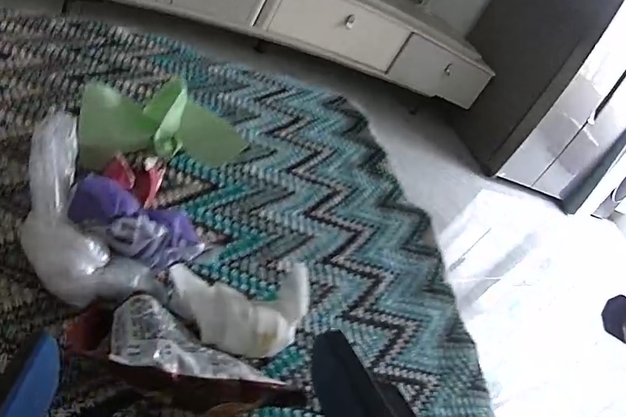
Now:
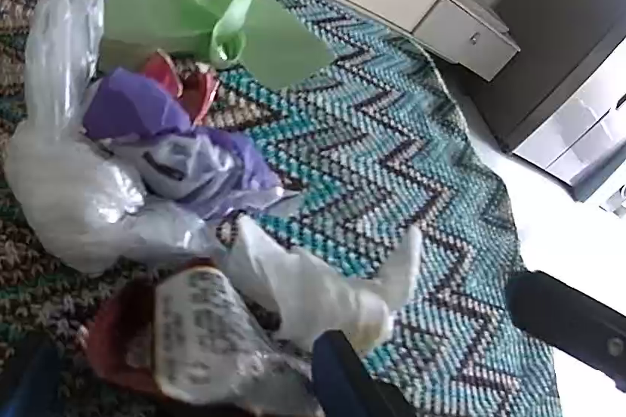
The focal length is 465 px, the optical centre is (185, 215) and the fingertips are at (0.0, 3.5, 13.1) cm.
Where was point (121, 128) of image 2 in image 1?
[91, 214]
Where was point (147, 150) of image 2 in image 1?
[108, 228]
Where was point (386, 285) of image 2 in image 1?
[282, 303]
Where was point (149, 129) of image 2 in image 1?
[108, 215]
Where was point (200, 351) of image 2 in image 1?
[134, 339]
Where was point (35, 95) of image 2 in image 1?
[37, 196]
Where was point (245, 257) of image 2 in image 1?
[175, 289]
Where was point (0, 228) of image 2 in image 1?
[20, 280]
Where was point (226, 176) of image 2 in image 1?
[161, 240]
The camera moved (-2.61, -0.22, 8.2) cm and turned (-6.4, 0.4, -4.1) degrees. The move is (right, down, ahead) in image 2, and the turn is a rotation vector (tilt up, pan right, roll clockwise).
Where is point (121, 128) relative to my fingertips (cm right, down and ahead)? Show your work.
Match in image 1: (91, 214)
Lens distortion: small
Without the rotation = (91, 214) rotated by (6.4, -0.4, 4.1) degrees = (89, 155)
Shift in x = 89 − 121 = -32 px
Pixels from centre = 89 − 185 = -96 px
Depth = (focal length × move right − pixels from centre × move ahead) / shift = (465 × (-2.61) − (-96) × 8.2) / (-32) = (-1213.65 − (-787.2)) / (-32) = -426.45 / (-32) = 13.3 cm
Right of the camera = (x − centre x) × depth / focal length = (121 − 185) × 13.3 / 465 = -1.8 cm
Down from the camera = (y − centre y) × depth / focal length = (128 − 215) × 13.3 / 465 = -2.5 cm
From the fingertips = (right, down, depth) − fingertips = (-1.8, -2.5, 13.3) − (0.0, 3.5, 13.1) = (-1.8, -6.0, 0.2) cm
Is that point where the fingertips would close? no
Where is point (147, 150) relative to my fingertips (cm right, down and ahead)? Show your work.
Match in image 1: (108, 228)
Lens distortion: small
Without the rotation = (108, 228) rotated by (6.4, -0.4, 4.1) degrees = (105, 170)
Shift in x = 105 − 147 = -42 px
Pixels from centre = 105 − 185 = -80 px
Depth = (focal length × move right − pixels from centre × move ahead) / shift = (465 × (-2.61) − (-80) × 8.2) / (-42) = (-1213.65 − (-656)) / (-42) = -557.65 / (-42) = 13.3 cm
Right of the camera = (x − centre x) × depth / focal length = (147 − 185) × 13.3 / 465 = -1.1 cm
Down from the camera = (y − centre y) × depth / focal length = (150 − 215) × 13.3 / 465 = -1.9 cm
From the fingertips = (right, down, depth) − fingertips = (-1.1, -1.9, 13.3) − (0.0, 3.5, 13.1) = (-1.1, -5.4, 0.2) cm
Is that point where the fingertips would close? no
